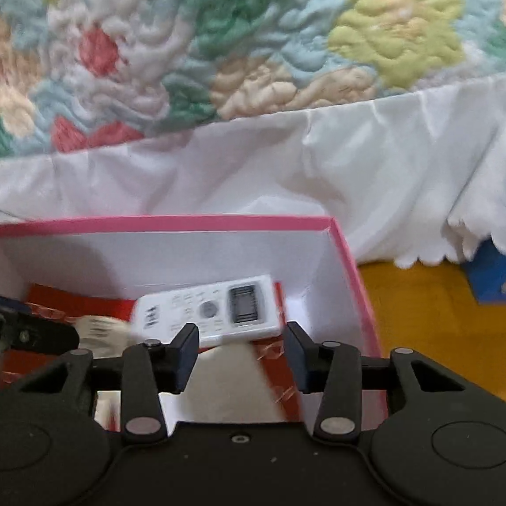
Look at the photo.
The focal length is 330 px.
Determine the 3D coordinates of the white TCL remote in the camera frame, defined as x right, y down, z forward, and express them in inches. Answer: (0.0, 1.7, 10.5)
